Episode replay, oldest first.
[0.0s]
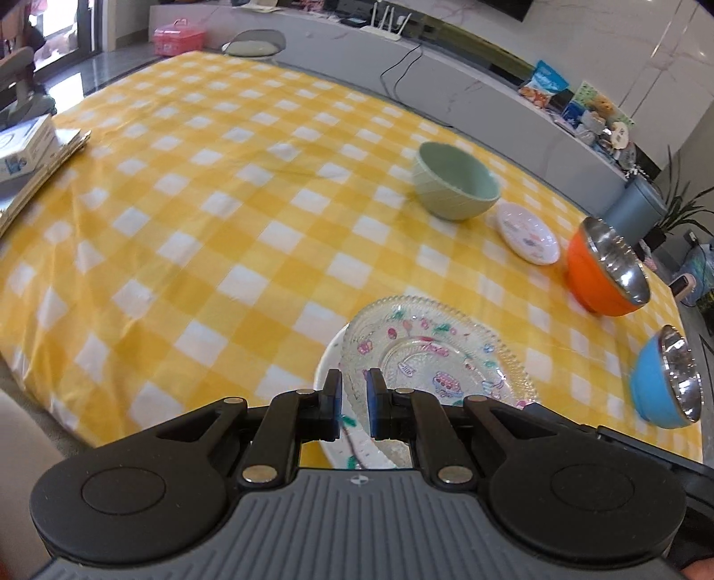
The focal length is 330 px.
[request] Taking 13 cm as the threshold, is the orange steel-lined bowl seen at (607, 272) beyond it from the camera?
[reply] yes
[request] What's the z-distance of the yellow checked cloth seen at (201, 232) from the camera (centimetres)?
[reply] 25.3
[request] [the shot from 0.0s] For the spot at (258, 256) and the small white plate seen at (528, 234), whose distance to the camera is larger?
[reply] small white plate seen at (528, 234)
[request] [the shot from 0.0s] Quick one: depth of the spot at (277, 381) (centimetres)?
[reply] 20.7
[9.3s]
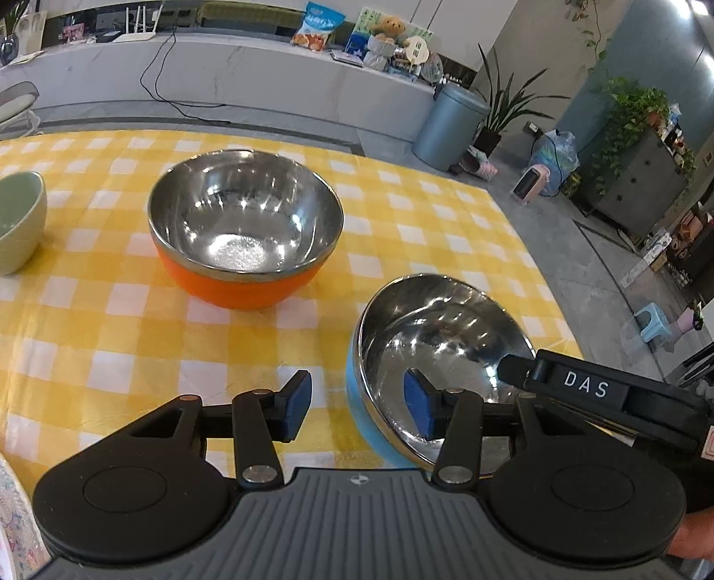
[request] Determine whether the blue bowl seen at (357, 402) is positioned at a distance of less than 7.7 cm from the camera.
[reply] no
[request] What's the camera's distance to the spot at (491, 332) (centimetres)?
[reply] 20.6
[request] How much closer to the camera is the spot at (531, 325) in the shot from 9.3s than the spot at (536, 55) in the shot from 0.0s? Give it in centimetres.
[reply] 87.2
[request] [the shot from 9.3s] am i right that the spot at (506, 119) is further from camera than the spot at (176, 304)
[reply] yes
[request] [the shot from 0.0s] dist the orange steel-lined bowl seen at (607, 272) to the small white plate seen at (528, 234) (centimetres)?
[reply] 12.3
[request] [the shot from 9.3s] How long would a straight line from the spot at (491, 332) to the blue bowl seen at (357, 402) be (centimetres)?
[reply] 10.5
